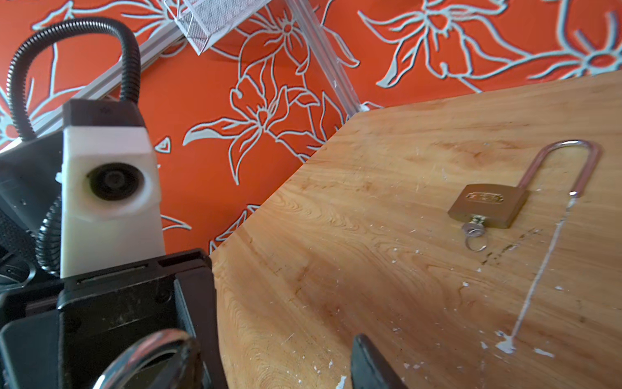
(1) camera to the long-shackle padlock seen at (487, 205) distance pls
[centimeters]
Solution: That's 31.7 centimeters.
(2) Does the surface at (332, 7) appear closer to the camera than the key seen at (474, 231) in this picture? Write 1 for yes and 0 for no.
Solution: 0
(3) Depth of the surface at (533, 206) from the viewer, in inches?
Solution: 12.1 inches or so.
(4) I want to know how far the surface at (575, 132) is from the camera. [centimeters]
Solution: The surface at (575, 132) sits about 34.9 centimeters away.
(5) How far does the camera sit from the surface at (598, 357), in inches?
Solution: Estimated at 8.0 inches.
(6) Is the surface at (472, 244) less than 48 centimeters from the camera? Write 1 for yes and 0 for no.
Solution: 1
